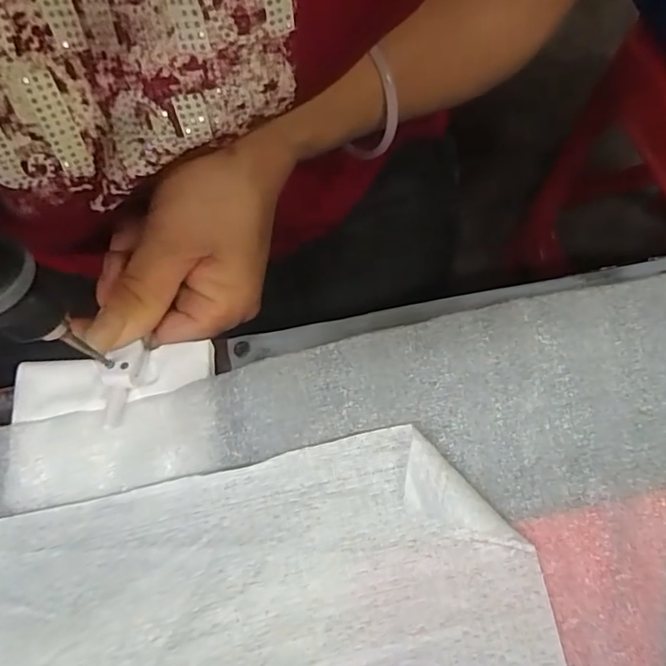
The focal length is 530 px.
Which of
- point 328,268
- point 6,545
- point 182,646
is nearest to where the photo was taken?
point 182,646

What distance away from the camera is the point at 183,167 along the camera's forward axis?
0.229 m

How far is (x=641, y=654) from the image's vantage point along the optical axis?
0.167 meters

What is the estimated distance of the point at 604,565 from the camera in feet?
0.589

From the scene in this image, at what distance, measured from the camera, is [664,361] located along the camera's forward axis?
0.196 metres

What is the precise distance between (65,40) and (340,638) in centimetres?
22.6

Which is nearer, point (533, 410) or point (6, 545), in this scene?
point (533, 410)

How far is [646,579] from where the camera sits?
0.573 ft

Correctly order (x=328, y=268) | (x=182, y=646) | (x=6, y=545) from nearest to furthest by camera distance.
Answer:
(x=182, y=646)
(x=6, y=545)
(x=328, y=268)

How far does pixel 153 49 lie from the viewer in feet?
0.602

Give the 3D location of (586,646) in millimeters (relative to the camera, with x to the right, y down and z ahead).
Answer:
(90, 112, 172)

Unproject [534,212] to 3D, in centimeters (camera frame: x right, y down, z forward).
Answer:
(30.6, -17.9, 77.7)

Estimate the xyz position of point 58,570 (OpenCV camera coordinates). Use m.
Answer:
(-0.104, 0.092, 0.210)

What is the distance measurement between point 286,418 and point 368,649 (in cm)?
8.8

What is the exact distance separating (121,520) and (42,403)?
6.3 centimetres

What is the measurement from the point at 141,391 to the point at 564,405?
0.573 feet

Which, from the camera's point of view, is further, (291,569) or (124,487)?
(124,487)

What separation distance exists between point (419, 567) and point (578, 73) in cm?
72.6

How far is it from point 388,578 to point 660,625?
0.322 feet

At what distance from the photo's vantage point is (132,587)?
8.03 inches

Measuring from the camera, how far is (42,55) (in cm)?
19.5

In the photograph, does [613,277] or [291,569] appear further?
[613,277]

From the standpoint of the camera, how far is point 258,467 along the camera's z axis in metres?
0.204
